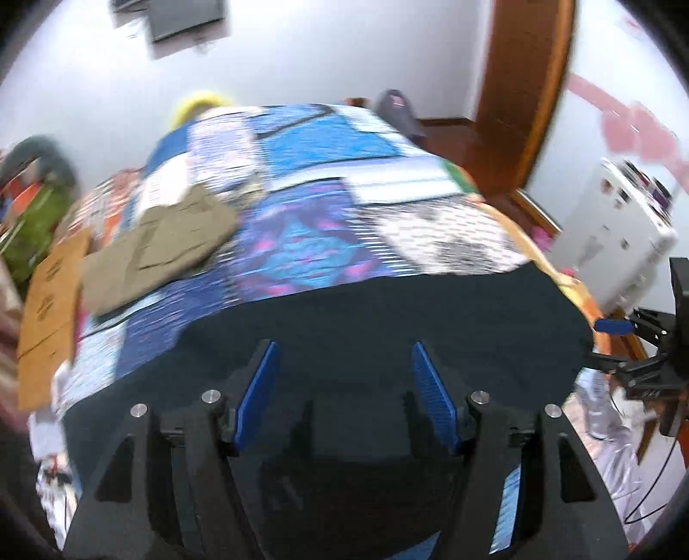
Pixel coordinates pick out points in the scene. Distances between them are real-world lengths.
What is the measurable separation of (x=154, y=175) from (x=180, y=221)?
29.0 centimetres

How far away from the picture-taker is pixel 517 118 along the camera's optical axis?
1.391 m

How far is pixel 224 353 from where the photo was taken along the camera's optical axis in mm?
199

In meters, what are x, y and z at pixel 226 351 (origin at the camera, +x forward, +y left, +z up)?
(0.200, 0.100, -0.060)

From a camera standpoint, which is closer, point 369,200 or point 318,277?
point 318,277

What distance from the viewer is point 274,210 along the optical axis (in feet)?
1.149

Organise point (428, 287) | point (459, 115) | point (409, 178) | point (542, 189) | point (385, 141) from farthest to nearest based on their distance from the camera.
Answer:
point (459, 115)
point (542, 189)
point (385, 141)
point (409, 178)
point (428, 287)

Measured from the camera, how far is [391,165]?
44.6cm

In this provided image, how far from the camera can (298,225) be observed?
1.115 feet

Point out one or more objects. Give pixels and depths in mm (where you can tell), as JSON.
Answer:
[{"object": "khaki garment", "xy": [159, 250], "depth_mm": 338}, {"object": "cardboard sheet", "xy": [52, 302]}, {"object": "white cabinet", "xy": [615, 241]}, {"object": "patchwork quilt", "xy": [310, 142], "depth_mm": 496}]

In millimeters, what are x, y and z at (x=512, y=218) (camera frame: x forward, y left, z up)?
(1165, -874, 320)

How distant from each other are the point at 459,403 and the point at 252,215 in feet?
1.176

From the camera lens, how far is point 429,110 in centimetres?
172.1

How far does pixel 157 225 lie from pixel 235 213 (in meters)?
0.151

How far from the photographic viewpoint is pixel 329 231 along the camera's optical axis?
0.343 meters

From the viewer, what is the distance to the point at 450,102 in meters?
1.718

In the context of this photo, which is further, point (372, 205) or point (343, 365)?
point (372, 205)

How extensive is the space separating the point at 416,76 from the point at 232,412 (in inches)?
82.10
